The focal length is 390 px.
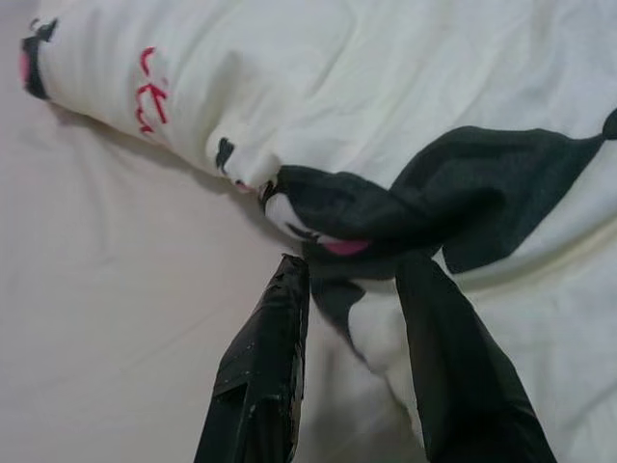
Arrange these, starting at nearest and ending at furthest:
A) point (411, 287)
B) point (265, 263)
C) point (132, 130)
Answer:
point (411, 287)
point (265, 263)
point (132, 130)

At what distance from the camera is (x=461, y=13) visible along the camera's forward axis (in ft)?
0.577

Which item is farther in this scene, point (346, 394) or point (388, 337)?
point (346, 394)

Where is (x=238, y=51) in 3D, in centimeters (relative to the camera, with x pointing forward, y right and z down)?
(20.5, -3.8, -9.4)

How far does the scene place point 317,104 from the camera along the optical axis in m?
0.181

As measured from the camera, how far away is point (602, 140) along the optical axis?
130 mm

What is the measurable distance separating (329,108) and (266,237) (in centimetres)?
10.4

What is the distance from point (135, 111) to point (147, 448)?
0.211m

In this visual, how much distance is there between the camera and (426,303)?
8.2 centimetres

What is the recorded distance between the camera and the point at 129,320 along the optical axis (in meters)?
0.242

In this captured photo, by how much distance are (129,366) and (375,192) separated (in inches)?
6.76

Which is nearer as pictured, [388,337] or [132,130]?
[388,337]

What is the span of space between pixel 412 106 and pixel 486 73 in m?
0.031

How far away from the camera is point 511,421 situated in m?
0.060

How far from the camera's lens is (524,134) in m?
0.139

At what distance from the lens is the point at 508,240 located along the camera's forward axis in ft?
0.441

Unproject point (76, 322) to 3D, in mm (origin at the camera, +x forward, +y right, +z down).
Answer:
(248, -148, 57)

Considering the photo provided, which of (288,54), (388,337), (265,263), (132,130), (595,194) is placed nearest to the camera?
(595,194)

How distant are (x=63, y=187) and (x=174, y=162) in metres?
0.102

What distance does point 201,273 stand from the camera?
251mm

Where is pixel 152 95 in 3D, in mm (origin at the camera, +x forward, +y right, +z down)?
(254, -102, -88)

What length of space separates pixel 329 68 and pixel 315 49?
0.048ft

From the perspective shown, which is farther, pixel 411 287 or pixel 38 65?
pixel 38 65
